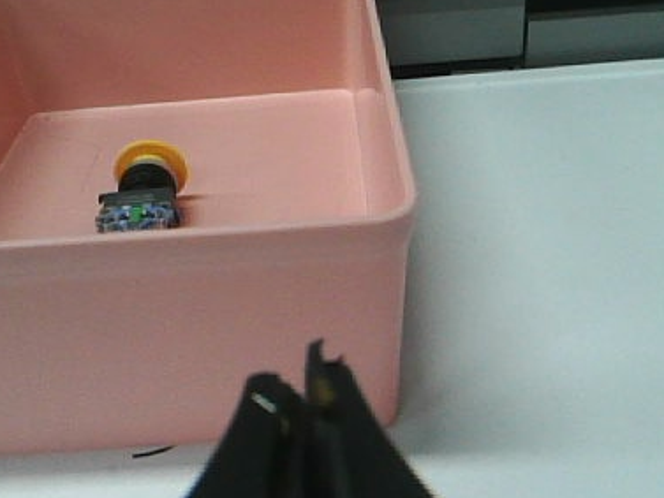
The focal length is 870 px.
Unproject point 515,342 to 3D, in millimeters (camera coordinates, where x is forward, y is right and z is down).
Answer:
(369, 76, 38)

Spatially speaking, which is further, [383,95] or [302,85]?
[302,85]

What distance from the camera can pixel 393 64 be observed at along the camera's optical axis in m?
0.60

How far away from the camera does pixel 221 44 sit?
1.804 ft

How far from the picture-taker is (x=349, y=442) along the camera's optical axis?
0.09 meters

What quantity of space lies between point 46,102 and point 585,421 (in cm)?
40.3

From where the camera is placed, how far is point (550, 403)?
0.34 meters

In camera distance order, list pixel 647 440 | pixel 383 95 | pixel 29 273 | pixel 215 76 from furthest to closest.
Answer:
1. pixel 215 76
2. pixel 383 95
3. pixel 647 440
4. pixel 29 273

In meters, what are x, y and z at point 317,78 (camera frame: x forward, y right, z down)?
(0.566, -0.009, -0.113)

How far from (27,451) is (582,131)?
35.0cm

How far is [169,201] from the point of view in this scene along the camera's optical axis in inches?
16.33

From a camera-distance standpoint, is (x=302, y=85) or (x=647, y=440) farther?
(x=302, y=85)

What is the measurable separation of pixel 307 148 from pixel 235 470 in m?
0.43

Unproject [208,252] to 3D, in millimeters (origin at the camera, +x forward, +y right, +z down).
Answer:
(270, -39, 1)

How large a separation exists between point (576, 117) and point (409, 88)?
0.11 meters

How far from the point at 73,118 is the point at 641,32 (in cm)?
38.2

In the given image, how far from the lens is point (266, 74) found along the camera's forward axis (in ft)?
1.85

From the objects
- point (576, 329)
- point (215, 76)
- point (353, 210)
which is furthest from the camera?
point (215, 76)

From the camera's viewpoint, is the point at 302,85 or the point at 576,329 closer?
the point at 576,329

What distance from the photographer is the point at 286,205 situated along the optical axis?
18.14 inches

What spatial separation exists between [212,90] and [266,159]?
0.09 meters

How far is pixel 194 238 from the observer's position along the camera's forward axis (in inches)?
10.49

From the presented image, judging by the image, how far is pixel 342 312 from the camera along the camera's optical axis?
0.29 meters
